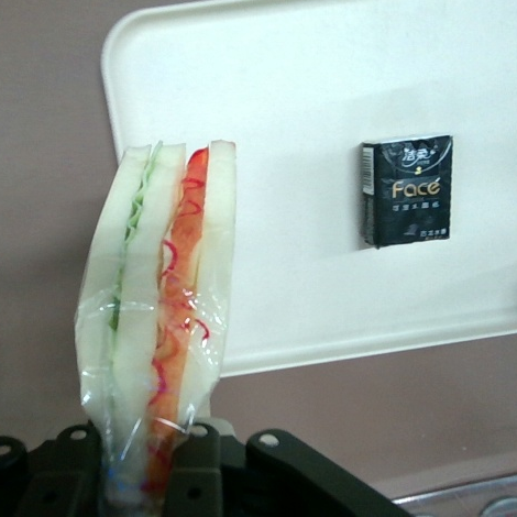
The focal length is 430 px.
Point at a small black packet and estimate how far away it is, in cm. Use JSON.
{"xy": [406, 171], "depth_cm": 28.3}
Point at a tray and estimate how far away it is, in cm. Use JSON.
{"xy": [296, 76], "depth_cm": 29.0}
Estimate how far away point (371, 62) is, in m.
0.290
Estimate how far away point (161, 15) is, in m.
0.277
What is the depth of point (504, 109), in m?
0.301
